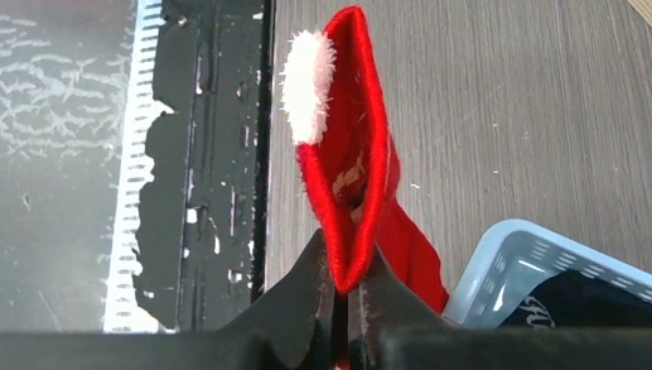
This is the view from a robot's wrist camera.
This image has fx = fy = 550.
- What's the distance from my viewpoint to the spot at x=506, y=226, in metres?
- Around 0.287 metres.
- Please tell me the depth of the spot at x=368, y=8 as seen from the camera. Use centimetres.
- Depth: 44.0 centimetres.
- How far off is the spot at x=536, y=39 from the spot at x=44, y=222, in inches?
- Roughly 17.1 inches in a straight line.
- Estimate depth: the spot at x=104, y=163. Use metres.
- Around 0.482 metres.
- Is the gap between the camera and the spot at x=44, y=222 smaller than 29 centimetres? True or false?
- False
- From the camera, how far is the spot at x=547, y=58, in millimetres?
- 385 millimetres, roughly.
